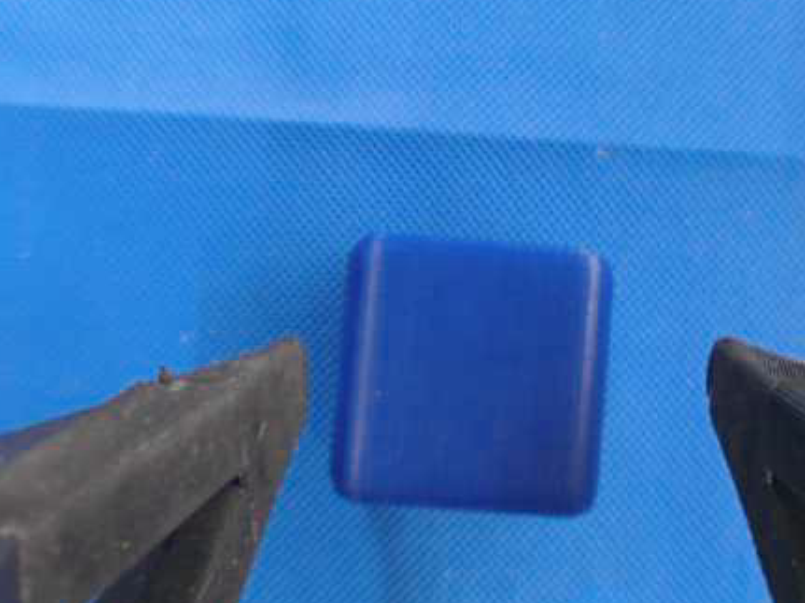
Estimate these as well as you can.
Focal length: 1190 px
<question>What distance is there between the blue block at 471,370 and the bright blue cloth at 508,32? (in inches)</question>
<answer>3.0</answer>
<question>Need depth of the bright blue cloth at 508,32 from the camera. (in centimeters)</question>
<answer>22.7</answer>
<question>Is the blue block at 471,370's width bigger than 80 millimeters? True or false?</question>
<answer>false</answer>
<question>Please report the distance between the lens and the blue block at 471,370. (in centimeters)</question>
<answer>18.2</answer>
